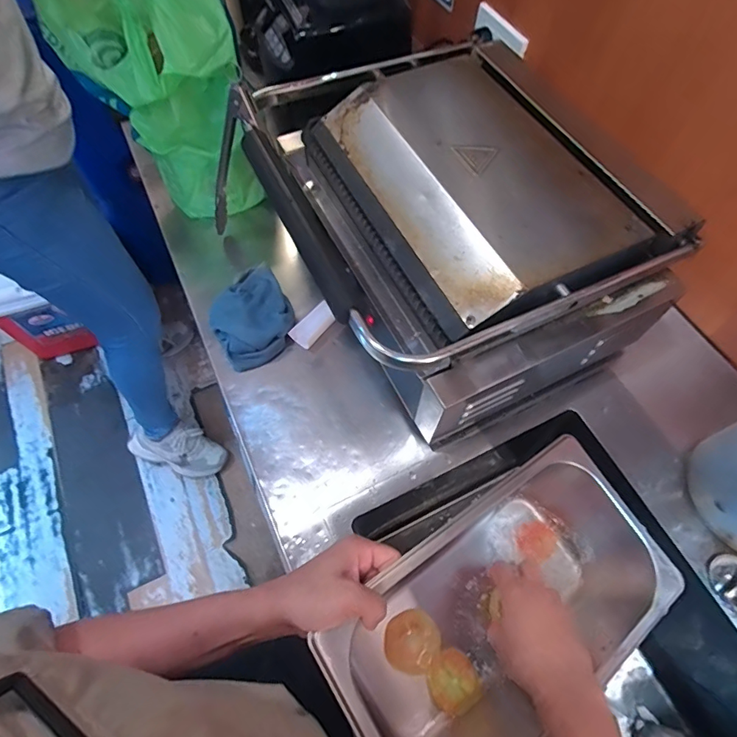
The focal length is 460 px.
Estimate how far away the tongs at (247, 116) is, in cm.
57.6
